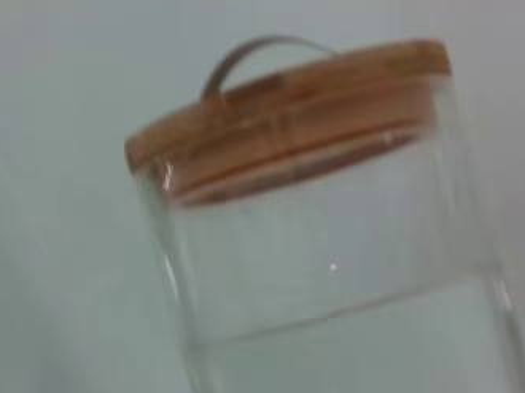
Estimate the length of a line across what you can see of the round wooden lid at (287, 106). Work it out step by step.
Real span ≈ 14.2 cm
Edges: (127, 150), (449, 63)
Apparent span = √((449 − 127)² + (150 − 63)²) = 334 px
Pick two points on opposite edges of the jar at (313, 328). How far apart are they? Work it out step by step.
Real span ≈ 13.8 cm
Edges: (185, 362), (501, 280)
Apparent span = √((501 − 185)² + (362 − 280)²) = 326 px
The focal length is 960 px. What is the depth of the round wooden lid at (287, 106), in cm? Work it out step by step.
Depth = focal length × real span / apparent span = 960 × 14.2 / 334 = 40.8 cm
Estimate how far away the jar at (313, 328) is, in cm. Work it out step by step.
Depth = focal length × real span / apparent span = 960 × 13.8 / 326 = 40.6 cm
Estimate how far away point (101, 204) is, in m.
0.872
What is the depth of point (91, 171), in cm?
87.2
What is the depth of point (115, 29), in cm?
80.3
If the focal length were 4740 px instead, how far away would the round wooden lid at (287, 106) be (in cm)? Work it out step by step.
Depth = focal length × real span / apparent span = 4740 × 14.2 / 334 = 201.5 cm
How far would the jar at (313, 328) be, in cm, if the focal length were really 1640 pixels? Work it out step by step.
Depth = focal length × real span / apparent span = 1640 × 13.8 / 326 = 69.4 cm
